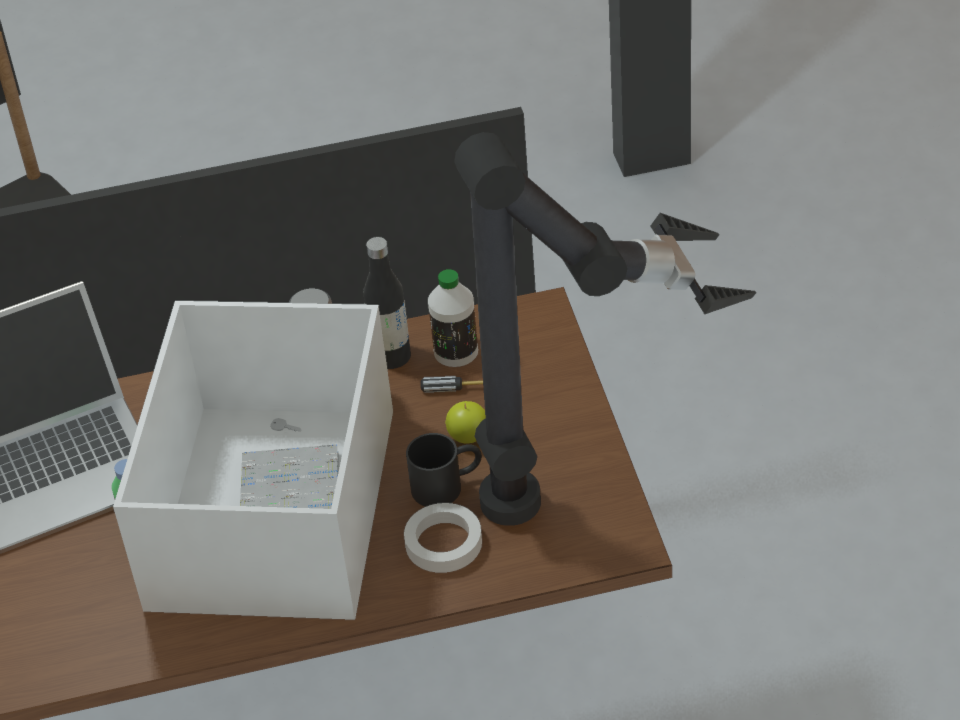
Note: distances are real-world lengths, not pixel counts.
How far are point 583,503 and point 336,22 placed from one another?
9.045 ft

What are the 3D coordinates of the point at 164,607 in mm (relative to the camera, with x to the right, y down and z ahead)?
(-439, 344, 2901)

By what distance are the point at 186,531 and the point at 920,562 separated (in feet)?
5.861

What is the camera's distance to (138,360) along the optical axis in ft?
11.842

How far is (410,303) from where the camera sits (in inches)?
144.20

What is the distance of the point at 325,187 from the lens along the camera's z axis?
3.445m

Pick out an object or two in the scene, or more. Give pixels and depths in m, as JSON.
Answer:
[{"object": "screwdriver", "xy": [445, 384], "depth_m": 3.167}]

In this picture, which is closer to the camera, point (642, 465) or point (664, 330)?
point (642, 465)

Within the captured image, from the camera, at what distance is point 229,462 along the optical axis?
310.2cm

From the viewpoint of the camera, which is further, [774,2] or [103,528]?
[774,2]

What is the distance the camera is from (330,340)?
10.021ft

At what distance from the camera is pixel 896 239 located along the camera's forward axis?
4722 mm

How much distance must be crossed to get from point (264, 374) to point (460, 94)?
2.225m

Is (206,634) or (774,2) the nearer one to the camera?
(206,634)

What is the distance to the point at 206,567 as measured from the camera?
111.39 inches

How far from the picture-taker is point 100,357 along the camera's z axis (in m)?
3.181

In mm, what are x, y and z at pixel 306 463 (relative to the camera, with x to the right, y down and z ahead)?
(-255, 152, 3068)

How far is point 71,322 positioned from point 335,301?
59.2 cm
